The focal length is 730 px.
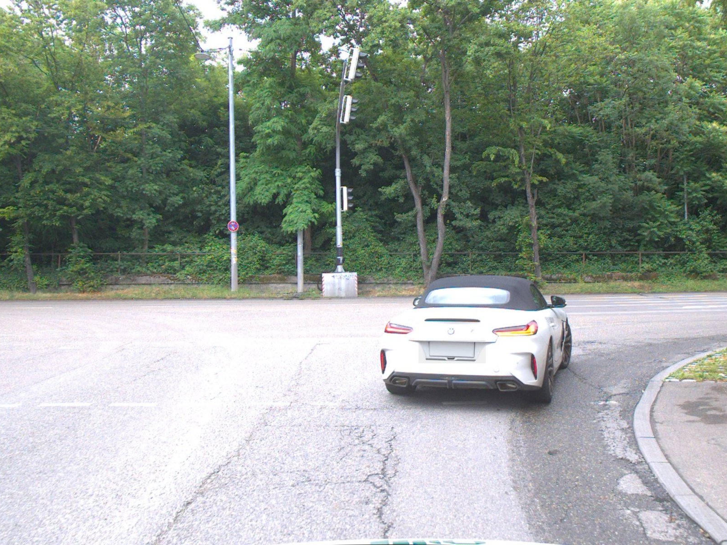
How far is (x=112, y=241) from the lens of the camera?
108ft

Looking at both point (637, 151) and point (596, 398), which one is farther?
point (637, 151)

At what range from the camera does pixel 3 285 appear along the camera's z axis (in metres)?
30.9

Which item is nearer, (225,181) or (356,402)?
(356,402)

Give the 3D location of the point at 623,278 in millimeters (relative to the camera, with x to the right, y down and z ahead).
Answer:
(11221, 233, 31315)

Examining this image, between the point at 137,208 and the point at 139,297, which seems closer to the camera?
the point at 139,297

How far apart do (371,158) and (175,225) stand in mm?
10536

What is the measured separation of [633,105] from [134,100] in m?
21.7

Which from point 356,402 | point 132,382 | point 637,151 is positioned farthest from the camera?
point 637,151

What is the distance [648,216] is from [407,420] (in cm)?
2800

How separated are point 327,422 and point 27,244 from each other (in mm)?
26665

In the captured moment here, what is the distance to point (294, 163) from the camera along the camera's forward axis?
31.9 metres

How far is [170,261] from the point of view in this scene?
32009mm

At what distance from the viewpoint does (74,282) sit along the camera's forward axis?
30625mm

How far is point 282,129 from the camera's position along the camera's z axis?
30123 millimetres

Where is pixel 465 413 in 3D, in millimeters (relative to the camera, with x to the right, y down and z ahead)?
(1050, 1378, 7522)

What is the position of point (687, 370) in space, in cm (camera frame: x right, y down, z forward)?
(426, 122, 950)

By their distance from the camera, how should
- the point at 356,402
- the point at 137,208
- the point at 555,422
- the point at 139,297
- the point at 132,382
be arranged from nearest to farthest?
the point at 555,422, the point at 356,402, the point at 132,382, the point at 139,297, the point at 137,208

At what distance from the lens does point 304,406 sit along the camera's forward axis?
799 centimetres

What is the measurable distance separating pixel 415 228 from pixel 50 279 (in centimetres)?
1575

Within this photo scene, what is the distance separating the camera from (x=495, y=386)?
7089mm

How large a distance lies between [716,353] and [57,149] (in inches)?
1093

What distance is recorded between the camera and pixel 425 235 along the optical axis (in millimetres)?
31757
